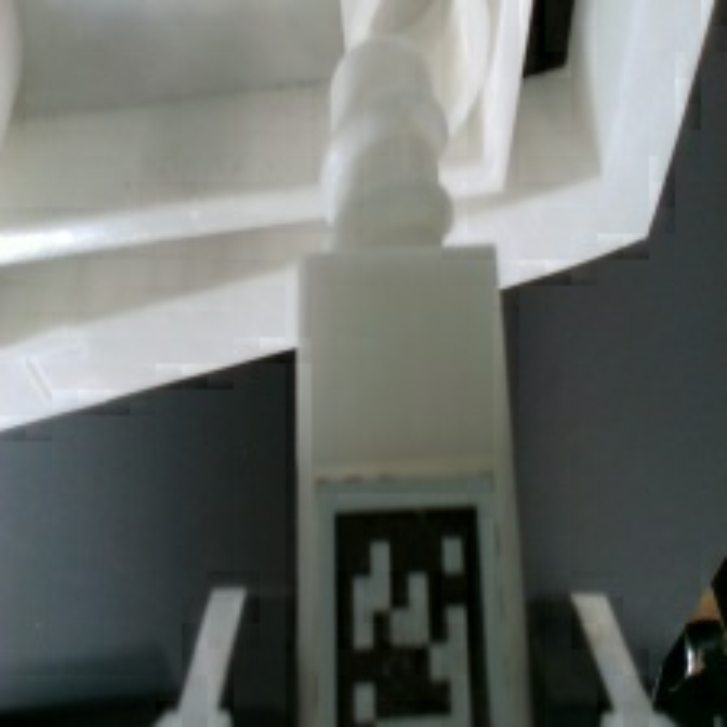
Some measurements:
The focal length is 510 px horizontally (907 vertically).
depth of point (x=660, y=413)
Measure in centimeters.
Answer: Maybe 26.3cm.
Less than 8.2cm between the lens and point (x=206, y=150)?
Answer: No.
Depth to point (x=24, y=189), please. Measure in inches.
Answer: 5.3in or so.
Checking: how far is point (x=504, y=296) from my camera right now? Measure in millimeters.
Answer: About 208mm.
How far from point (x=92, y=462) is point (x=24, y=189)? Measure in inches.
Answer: Estimated: 4.3in.
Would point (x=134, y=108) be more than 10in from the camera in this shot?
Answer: No.
